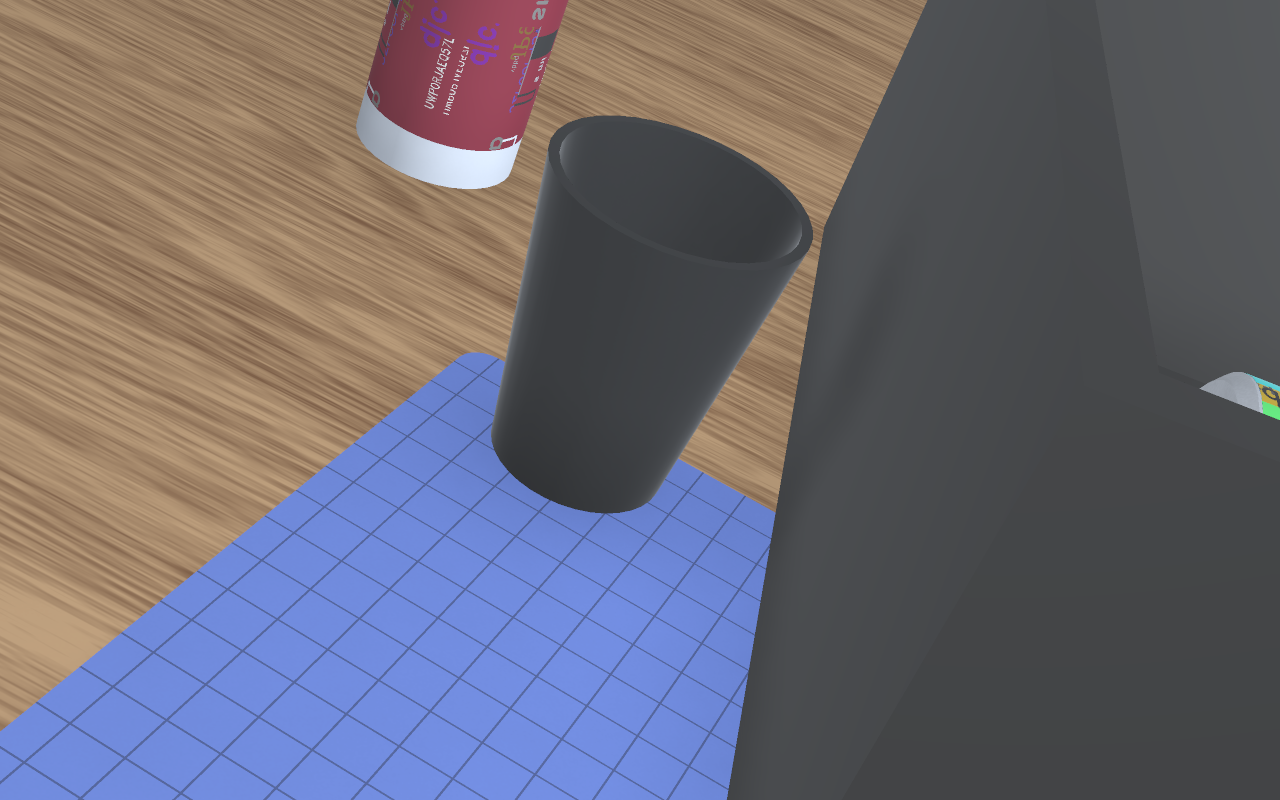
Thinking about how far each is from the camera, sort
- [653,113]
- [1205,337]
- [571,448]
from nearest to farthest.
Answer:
[571,448] < [1205,337] < [653,113]

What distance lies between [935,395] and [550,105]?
1.153 ft

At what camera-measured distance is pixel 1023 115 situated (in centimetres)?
36.7

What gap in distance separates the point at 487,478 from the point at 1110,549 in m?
0.235

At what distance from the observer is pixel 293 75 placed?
0.619 metres

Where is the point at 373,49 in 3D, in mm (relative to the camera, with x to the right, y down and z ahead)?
(-99, -130, 656)

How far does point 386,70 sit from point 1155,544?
1.240ft

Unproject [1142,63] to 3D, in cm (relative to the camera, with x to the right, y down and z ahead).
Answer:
(16.9, -11.3, 59.8)

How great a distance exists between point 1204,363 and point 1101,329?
409 mm

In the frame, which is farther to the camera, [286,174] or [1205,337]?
[1205,337]

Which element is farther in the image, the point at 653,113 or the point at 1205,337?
the point at 653,113

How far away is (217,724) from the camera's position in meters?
0.373

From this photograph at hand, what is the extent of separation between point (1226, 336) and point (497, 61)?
28.3cm

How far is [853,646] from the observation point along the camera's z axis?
33.4 cm

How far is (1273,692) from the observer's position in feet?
0.893

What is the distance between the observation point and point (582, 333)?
1.439 ft

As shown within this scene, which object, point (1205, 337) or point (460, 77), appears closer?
point (460, 77)

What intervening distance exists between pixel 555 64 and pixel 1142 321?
0.456 m

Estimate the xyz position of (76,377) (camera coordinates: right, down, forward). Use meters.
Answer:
(-0.143, -0.006, 0.450)

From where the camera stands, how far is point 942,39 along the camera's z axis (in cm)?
53.5

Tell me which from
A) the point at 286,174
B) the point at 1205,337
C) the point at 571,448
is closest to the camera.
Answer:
the point at 571,448

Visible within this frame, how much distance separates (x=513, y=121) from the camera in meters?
0.589

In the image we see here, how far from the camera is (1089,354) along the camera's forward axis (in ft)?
0.849
